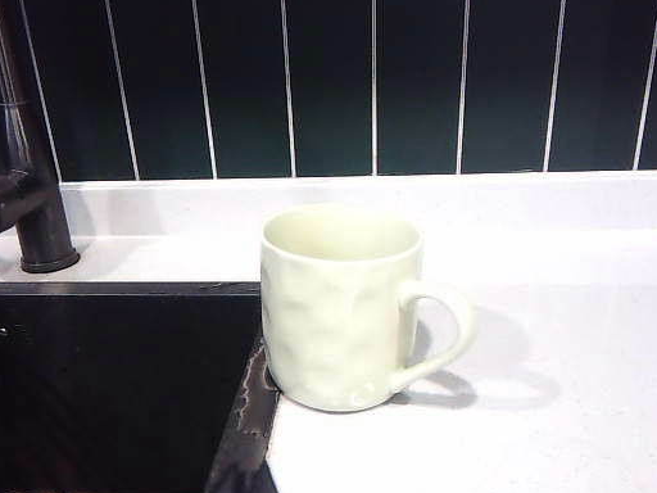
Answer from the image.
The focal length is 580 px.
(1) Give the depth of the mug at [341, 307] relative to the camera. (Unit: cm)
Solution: Somewhere near 28.7 cm.
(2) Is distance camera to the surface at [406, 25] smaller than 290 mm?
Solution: no
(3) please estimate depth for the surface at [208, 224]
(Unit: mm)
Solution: Around 573 mm.
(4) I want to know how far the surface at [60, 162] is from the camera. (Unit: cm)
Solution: Depth: 57.7 cm.
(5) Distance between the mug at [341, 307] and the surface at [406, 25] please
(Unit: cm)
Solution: About 31.7 cm apart.
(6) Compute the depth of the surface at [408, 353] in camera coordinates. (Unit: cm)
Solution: 32.1 cm from the camera.
